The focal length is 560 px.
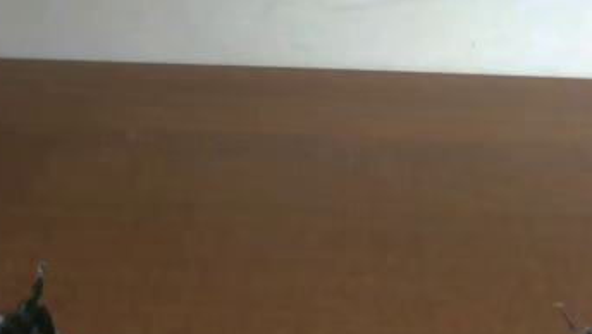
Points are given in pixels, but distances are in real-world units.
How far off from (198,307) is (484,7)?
431mm

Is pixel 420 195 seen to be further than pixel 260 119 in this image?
No

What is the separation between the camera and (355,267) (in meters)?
0.36

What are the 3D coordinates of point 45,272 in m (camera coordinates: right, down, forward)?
(-0.153, 0.065, 0.357)

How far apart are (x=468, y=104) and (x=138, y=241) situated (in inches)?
13.54

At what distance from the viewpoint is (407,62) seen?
615 mm

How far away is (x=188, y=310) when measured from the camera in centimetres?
32.9

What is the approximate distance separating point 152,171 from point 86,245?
90 mm

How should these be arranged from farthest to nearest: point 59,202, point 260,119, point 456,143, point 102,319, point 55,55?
point 55,55 → point 260,119 → point 456,143 → point 59,202 → point 102,319

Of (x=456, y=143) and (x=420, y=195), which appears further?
(x=456, y=143)

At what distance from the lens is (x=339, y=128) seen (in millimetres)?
509

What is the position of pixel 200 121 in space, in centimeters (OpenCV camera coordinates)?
(-8.7, -4.2, 52.0)

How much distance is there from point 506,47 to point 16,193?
0.49 metres

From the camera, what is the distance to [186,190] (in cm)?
43.0

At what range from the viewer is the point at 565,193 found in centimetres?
42.0

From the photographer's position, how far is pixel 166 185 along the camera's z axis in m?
0.43

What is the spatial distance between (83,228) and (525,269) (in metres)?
0.29

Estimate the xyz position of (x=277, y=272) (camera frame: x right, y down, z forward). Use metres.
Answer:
(-0.011, 0.066, 0.353)

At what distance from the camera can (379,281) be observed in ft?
1.13

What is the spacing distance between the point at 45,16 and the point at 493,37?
49.1 cm

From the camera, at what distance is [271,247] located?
0.37 meters

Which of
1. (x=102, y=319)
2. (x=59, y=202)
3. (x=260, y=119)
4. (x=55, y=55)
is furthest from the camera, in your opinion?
(x=55, y=55)

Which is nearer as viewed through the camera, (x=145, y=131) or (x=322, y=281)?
(x=322, y=281)
